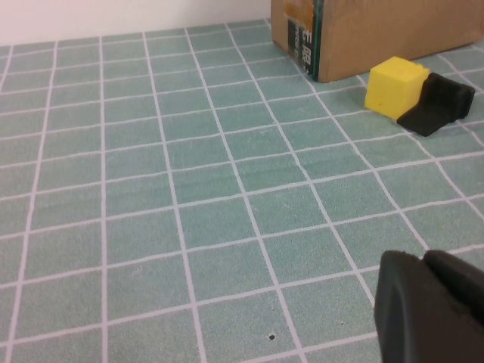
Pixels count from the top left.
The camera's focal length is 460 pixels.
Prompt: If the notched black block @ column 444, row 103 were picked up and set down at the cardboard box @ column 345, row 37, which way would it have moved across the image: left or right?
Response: left

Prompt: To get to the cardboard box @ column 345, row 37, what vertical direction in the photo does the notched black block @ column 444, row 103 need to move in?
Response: up

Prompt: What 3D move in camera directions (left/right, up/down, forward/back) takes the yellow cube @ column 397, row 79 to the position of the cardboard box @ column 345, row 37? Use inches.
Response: left: 1.2 inches / up: 2.0 inches / forward: 2.0 inches

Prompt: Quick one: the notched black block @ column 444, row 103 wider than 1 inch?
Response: yes

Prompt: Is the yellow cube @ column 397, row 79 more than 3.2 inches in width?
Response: no

